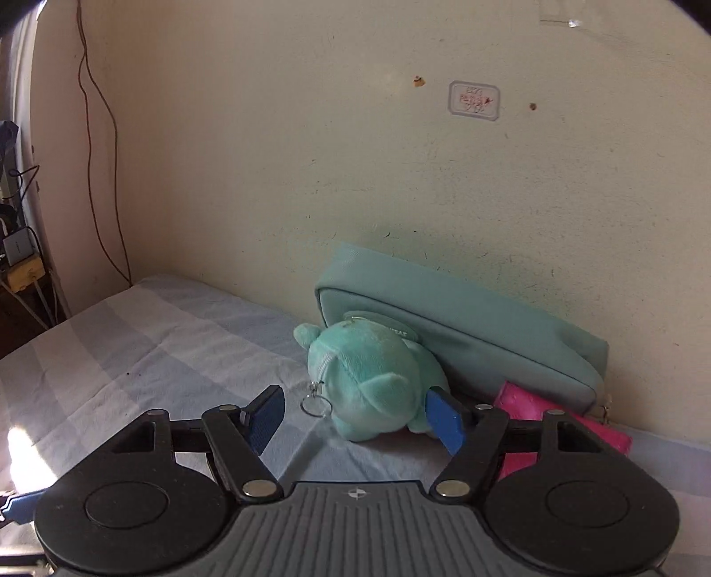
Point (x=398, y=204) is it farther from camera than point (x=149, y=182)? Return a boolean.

False

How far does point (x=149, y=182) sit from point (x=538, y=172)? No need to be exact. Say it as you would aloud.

Forty-one centimetres.

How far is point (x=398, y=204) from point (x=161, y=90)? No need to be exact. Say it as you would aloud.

Thirty-one centimetres.

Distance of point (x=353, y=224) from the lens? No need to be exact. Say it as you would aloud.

Twenty-four centimetres.

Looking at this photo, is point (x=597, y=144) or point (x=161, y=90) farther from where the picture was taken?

Point (x=161, y=90).

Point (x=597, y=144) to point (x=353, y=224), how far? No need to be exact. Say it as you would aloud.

Eighteen centimetres.

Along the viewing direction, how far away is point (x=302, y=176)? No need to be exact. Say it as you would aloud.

Twenty-four centimetres.

